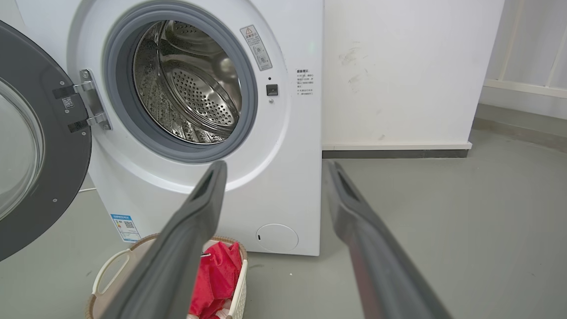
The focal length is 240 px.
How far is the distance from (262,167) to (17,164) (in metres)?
0.472

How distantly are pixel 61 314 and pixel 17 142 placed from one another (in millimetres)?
471

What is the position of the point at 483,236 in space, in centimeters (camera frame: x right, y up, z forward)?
(58.7, -22.5, 73.3)

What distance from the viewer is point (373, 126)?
1098 mm

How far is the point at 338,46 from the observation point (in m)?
0.951

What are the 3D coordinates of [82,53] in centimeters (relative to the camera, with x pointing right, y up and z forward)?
(-43.1, 22.7, 48.5)

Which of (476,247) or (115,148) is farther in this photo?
(476,247)

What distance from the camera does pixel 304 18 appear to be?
1.300 feet

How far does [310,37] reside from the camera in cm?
41.0

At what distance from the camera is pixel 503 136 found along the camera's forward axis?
125.6 centimetres

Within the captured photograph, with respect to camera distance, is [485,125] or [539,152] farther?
[485,125]

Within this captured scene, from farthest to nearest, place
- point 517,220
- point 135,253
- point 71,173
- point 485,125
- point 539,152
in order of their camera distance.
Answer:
point 485,125 → point 539,152 → point 517,220 → point 135,253 → point 71,173

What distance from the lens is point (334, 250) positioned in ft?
2.390

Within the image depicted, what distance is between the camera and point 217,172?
0.337ft

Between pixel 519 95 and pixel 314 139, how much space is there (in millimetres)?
1438

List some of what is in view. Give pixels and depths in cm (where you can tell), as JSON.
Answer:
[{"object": "washing machine", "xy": [277, 141], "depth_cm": 52.7}, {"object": "white wall", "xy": [401, 62], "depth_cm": 95.2}, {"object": "white laundry basket", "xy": [103, 276]}]

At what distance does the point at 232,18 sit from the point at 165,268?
18.04 inches

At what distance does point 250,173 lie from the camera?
576mm
